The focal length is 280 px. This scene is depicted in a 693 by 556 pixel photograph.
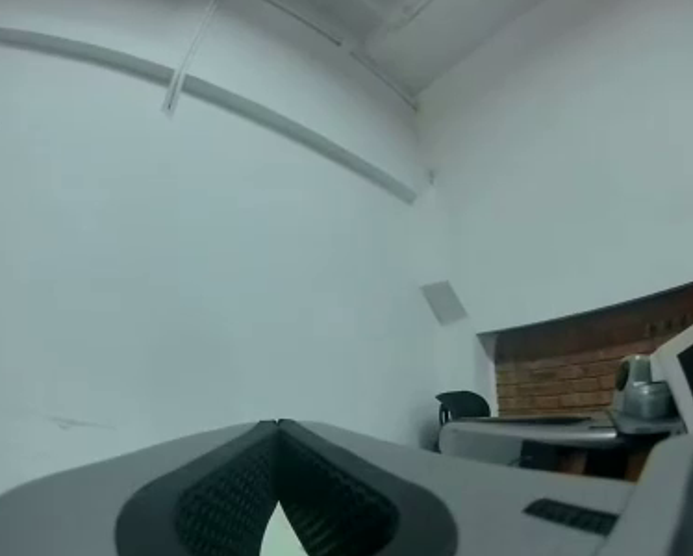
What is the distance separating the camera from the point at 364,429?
92.9 cm

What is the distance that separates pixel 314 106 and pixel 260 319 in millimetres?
1006

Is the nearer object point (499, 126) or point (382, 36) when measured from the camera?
point (499, 126)

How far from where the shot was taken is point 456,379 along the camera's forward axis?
1311 millimetres

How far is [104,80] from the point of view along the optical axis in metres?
0.596

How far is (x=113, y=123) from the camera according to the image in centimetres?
59.8

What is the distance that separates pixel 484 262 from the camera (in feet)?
4.544

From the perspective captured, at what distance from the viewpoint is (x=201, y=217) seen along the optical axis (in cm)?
73.1

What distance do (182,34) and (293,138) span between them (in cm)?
66.1

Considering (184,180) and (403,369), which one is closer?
(184,180)

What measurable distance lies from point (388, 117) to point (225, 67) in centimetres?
105.7

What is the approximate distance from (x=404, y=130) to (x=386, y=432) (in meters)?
1.702

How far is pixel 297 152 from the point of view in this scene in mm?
1091

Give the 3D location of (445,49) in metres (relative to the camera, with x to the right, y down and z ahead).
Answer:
(0.771, -1.559, 1.664)

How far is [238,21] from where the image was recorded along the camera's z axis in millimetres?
1045

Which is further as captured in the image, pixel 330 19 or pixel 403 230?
pixel 330 19

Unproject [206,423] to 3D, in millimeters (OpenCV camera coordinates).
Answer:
(-331, 370, 590)

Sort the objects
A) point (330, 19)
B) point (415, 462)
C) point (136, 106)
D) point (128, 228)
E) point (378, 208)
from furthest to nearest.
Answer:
1. point (330, 19)
2. point (378, 208)
3. point (136, 106)
4. point (128, 228)
5. point (415, 462)

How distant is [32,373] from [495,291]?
5.510 feet

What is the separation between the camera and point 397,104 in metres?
1.811

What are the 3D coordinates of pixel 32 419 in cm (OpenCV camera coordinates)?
(-63.5, 31.4, 31.6)

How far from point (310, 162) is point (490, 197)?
955mm

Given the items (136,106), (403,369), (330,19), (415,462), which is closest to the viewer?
(415,462)
